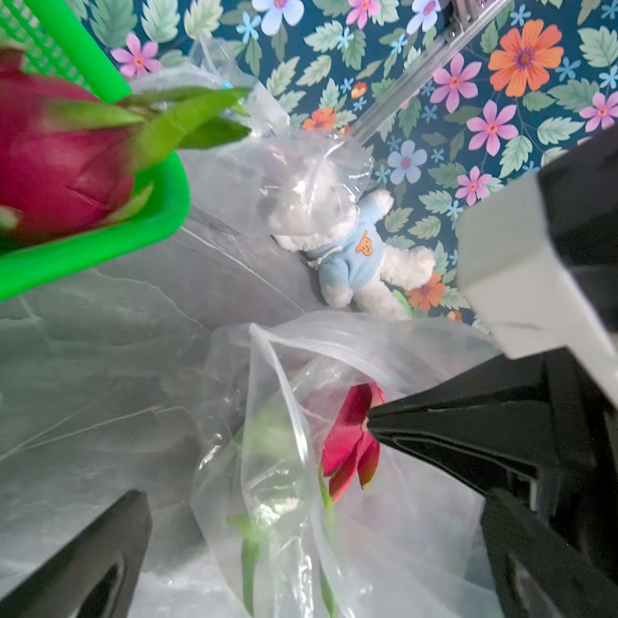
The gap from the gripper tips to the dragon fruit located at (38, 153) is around 205 millimeters.
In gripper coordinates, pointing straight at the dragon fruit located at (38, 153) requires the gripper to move up.
